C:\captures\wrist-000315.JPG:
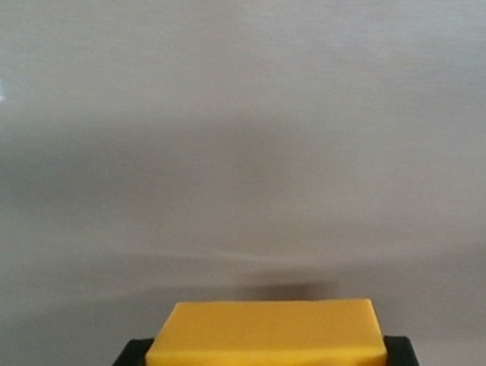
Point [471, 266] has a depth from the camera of 20.2cm.
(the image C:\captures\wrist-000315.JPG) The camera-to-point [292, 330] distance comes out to 15.3cm.
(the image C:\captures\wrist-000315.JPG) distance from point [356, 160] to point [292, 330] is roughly 7.1cm
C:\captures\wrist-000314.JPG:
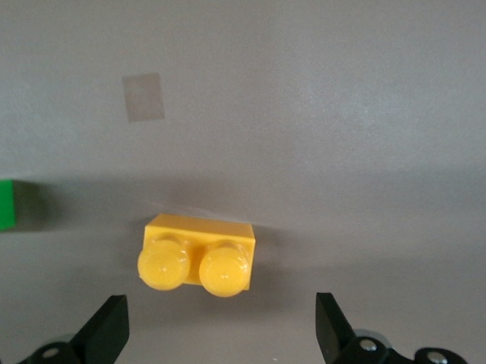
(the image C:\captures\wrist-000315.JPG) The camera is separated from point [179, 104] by 19.7cm.
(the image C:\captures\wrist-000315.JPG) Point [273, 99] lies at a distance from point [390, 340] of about 9.0cm.
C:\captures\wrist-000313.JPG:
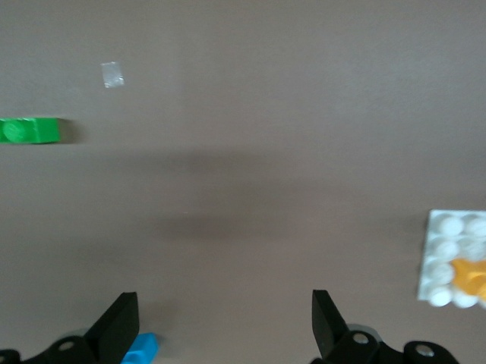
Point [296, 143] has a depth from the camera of 36.9cm.
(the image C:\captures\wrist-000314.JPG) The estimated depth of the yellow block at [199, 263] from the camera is 17.8cm.
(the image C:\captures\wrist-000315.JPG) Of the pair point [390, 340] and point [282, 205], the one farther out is point [282, 205].
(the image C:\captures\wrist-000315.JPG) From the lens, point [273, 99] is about 19.5cm away.
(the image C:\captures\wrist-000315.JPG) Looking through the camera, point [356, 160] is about 19.7cm away.
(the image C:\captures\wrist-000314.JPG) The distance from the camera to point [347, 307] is 22.2cm.
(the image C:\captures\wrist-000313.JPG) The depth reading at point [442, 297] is 37.9cm.
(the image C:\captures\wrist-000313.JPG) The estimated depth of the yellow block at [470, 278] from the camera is 35.7cm.
